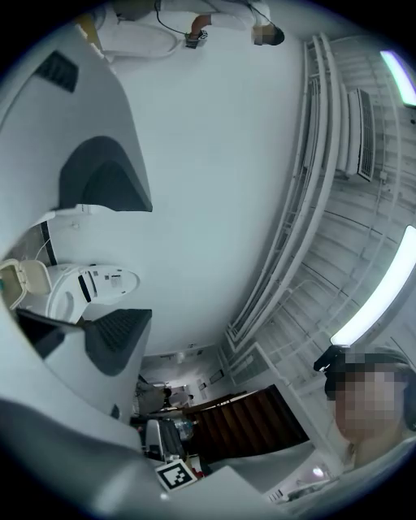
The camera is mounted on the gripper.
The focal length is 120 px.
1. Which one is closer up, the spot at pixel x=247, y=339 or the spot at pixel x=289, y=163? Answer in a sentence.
The spot at pixel x=289, y=163 is the nearer one.
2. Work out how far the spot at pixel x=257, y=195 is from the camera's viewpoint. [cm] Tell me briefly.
About 114cm from the camera.
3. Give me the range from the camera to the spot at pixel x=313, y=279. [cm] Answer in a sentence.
I'd estimate 121cm.
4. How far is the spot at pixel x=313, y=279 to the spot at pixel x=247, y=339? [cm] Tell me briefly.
approx 142cm
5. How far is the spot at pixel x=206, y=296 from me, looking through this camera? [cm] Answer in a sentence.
I'd estimate 165cm.
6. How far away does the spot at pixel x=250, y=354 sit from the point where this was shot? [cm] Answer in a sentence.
I'd estimate 186cm.
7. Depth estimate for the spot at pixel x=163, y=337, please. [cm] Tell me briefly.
180cm, roughly.
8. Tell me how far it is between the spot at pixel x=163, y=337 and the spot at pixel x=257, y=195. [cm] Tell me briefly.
Around 243cm.
